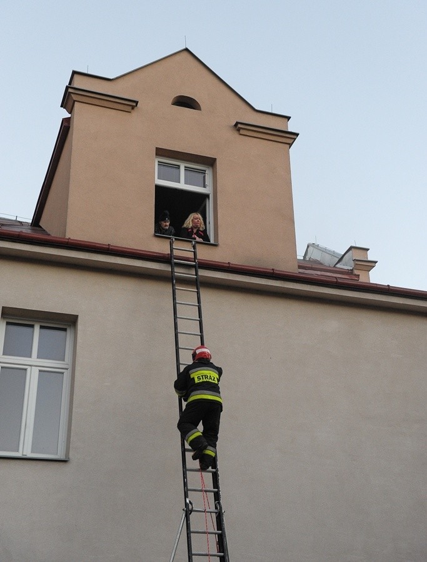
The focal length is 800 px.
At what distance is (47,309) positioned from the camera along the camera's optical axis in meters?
9.35

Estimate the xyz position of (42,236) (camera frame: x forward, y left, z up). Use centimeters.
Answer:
(947, 202, 53)

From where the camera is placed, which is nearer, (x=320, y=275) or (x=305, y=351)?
(x=305, y=351)

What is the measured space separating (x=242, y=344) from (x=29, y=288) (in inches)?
106

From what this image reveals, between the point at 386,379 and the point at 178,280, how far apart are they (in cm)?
302

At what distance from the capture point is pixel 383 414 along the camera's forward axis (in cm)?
1016

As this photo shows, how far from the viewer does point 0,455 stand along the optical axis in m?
8.28

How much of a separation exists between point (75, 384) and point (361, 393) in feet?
12.0

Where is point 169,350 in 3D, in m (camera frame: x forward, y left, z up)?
(9.60, 0.53, -0.84)

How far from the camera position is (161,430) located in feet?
29.8

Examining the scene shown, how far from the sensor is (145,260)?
32.6 ft

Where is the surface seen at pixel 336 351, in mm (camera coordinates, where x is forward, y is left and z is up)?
(10430, -1599, -918)

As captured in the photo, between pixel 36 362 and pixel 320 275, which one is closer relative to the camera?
pixel 36 362

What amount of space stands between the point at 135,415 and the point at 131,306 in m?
1.41

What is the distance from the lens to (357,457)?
32.0 feet

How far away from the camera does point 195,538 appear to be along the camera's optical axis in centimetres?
855

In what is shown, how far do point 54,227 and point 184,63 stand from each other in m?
3.35

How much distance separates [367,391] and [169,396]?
2675 millimetres

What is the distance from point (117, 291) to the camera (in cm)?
978

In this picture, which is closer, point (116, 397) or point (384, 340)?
point (116, 397)

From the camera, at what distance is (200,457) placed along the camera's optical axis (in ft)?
26.1
